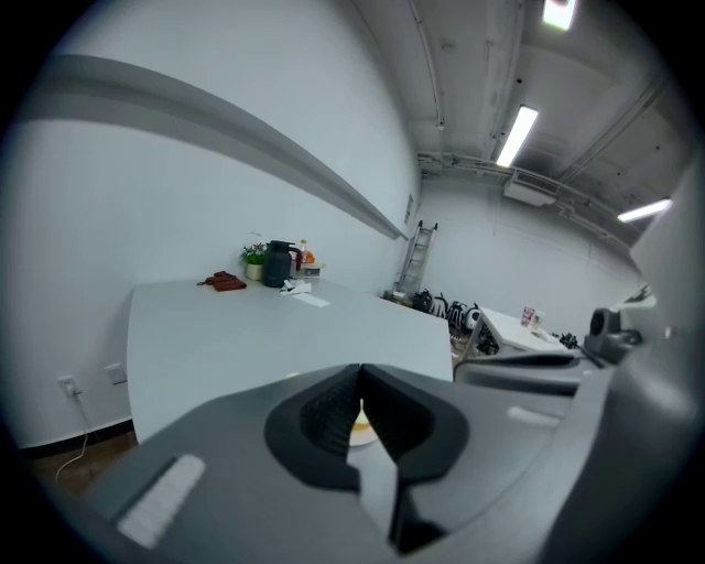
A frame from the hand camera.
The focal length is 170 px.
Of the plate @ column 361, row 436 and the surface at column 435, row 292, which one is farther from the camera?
The surface at column 435, row 292
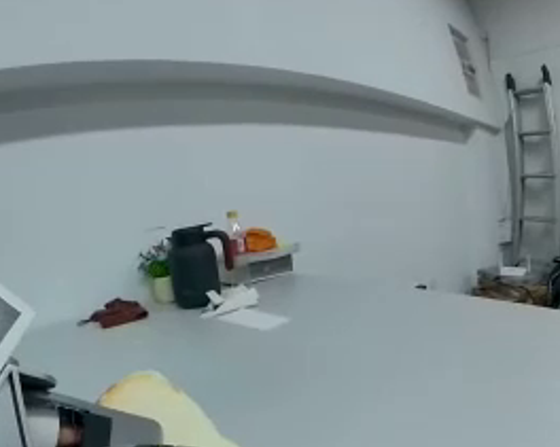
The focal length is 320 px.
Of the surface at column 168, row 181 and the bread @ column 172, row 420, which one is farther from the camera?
The surface at column 168, row 181
